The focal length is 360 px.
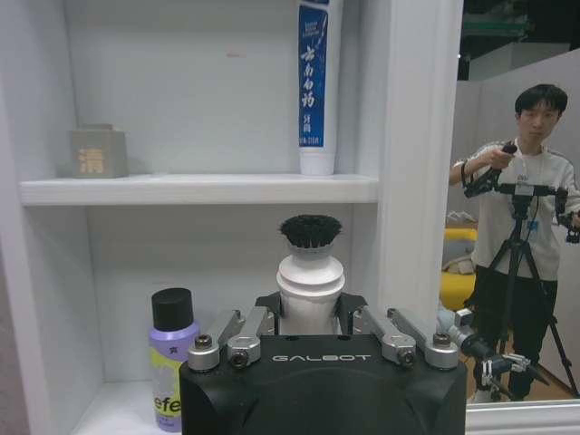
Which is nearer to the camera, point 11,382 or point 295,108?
point 295,108

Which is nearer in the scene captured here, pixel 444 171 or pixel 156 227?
pixel 444 171

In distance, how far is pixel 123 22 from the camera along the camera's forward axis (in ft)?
1.025

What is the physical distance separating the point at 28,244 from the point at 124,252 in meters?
0.102

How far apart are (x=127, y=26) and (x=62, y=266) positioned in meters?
0.219

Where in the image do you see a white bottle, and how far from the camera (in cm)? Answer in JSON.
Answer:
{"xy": [309, 276], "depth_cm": 19.1}

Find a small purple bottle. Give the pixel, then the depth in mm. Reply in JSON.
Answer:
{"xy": [171, 362], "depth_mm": 295}

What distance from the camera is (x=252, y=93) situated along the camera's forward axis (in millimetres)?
331

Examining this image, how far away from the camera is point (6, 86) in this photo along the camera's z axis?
0.237 metres

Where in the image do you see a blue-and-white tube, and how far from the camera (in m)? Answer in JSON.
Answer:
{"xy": [314, 85], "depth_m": 0.304}

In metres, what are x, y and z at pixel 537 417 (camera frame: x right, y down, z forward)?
(0.207, 0.165, 0.297)

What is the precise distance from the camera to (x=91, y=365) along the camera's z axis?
34.8 cm

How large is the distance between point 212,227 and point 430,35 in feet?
0.812

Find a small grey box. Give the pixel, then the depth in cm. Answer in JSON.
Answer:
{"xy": [94, 151], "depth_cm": 27.9}

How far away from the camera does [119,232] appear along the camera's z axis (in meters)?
0.351

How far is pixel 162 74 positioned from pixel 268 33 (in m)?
0.104

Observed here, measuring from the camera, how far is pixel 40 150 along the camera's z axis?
10.67 inches

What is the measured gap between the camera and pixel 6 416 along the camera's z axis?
1.244ft

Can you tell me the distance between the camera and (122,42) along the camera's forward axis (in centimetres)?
31.6

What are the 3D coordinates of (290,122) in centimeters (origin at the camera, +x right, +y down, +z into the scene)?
(-0.2, -9.4, 33.6)
